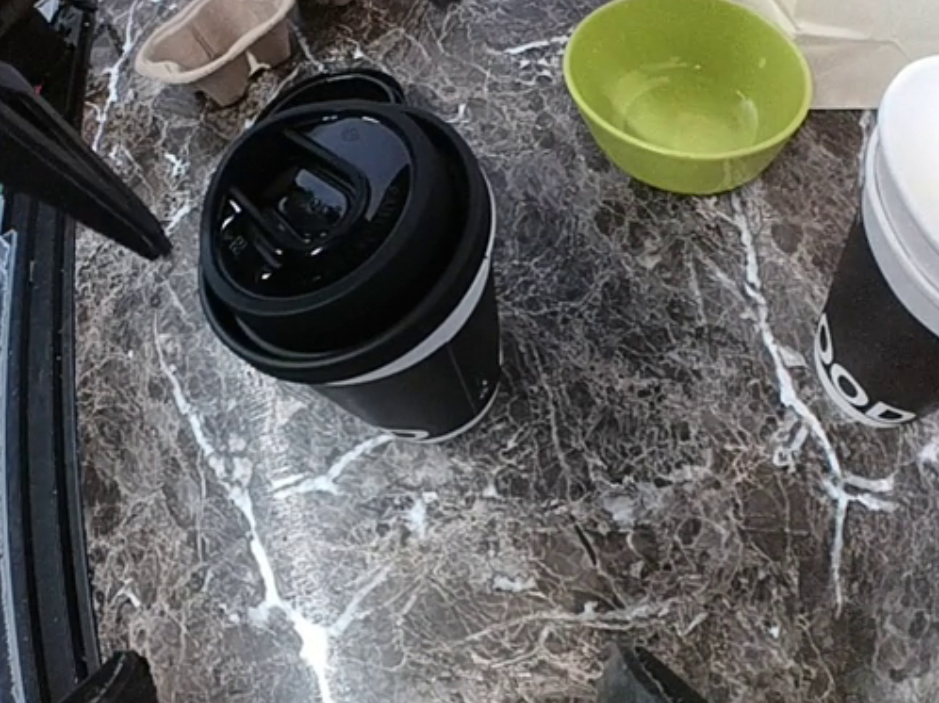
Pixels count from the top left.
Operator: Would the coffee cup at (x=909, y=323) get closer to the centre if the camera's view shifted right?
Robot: Yes.
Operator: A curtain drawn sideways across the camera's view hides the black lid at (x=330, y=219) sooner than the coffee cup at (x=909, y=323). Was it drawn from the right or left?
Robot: Left.
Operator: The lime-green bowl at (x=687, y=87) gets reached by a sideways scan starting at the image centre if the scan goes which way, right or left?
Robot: Right.
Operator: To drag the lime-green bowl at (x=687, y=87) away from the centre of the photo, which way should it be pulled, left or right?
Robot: Right.
